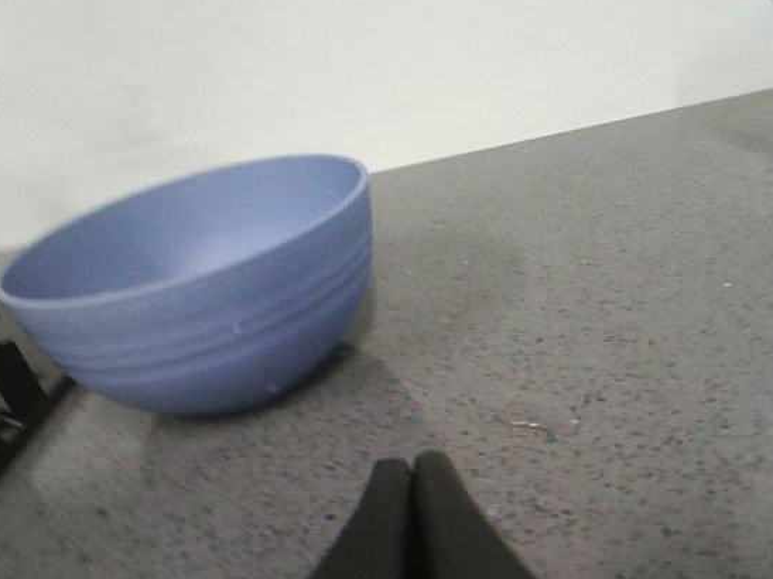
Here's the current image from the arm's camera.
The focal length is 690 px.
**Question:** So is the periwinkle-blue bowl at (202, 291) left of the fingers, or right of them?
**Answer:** left

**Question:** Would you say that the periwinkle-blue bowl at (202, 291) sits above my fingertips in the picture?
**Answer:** yes

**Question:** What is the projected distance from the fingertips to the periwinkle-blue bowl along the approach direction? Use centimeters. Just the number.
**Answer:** 11.0

